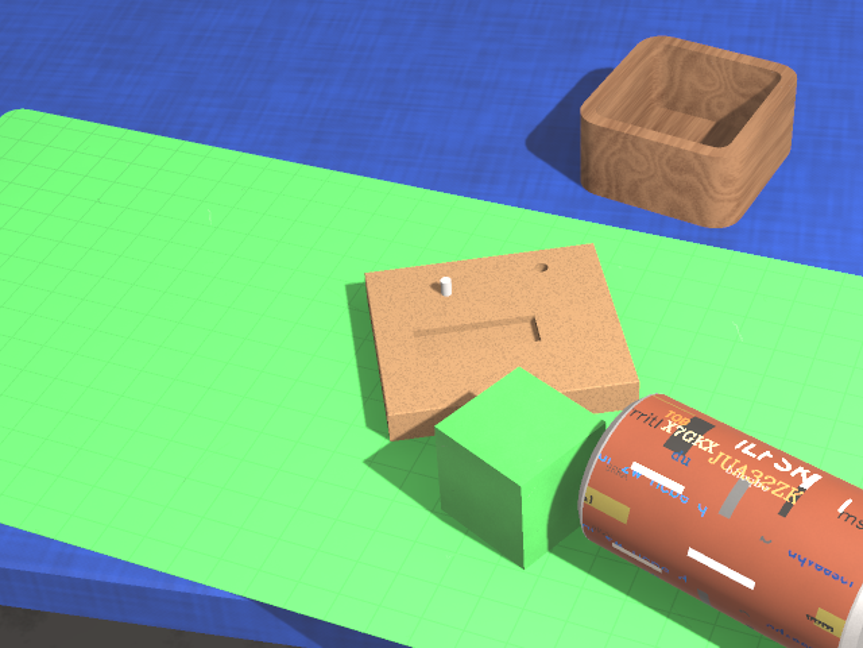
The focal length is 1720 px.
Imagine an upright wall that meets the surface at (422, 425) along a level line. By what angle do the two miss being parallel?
Approx. 0°.

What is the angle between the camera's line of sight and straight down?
Approx. 49°.

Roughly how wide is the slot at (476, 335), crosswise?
Approx. 18mm.

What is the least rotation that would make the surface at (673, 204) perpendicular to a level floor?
Approx. 0°.

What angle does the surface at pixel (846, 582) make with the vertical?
Approx. 50°.

